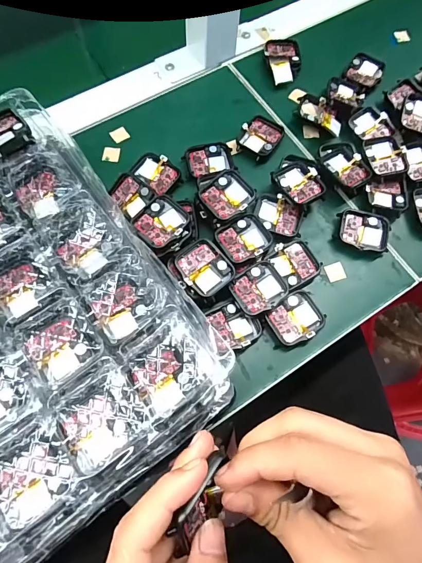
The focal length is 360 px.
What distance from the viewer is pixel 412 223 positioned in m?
0.336

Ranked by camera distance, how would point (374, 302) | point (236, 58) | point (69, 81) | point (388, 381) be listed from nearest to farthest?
point (374, 302), point (236, 58), point (69, 81), point (388, 381)

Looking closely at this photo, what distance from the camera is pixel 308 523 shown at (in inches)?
6.94

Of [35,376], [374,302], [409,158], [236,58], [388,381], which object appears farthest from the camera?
[388,381]

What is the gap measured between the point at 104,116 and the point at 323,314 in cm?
28.5

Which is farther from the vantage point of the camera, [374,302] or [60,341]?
[374,302]

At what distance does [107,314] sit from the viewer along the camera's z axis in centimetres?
24.5

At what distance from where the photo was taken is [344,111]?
0.363m

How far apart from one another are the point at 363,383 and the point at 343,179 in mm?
315

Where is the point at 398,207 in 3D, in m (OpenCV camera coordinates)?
(0.172, -0.068, 0.332)

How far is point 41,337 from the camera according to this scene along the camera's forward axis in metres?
0.237

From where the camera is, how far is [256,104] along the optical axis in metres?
0.380

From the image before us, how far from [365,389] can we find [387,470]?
1.269 ft

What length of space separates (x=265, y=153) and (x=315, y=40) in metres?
0.173

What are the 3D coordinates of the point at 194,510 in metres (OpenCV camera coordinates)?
(-0.008, 0.114, 0.181)

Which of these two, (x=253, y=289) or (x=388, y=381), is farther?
(x=388, y=381)

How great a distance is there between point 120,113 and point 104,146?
0.042 meters

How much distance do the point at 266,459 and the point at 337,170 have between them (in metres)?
0.267

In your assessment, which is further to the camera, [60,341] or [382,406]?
[382,406]

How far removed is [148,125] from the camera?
36.7 cm

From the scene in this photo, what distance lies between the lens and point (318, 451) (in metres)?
0.167

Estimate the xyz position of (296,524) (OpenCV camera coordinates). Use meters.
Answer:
(0.042, 0.119, 0.178)

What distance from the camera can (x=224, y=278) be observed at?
290mm
